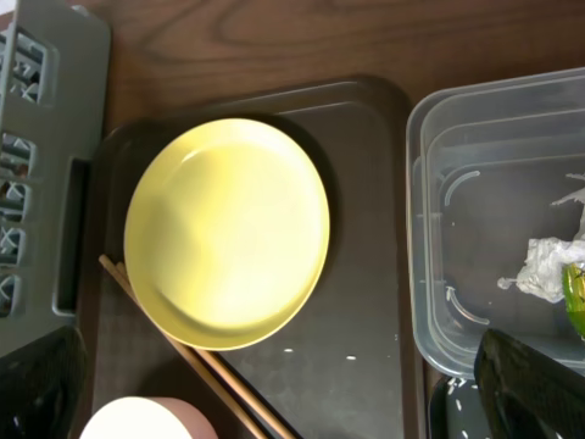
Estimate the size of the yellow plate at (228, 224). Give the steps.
Real size: about 18.6 cm
Edges: (226, 120), (226, 349)
Size in the image = 349 - 120 = 229 px
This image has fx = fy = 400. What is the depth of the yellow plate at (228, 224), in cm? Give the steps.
Depth = focal length * real size / size in the image = 400 * 18.6 / 229 = 32.5 cm
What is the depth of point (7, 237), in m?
0.330
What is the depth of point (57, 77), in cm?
37.3
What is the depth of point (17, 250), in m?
0.337
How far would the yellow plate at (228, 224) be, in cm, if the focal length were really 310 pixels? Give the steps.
Depth = focal length * real size / size in the image = 310 * 18.6 / 229 = 25.2 cm
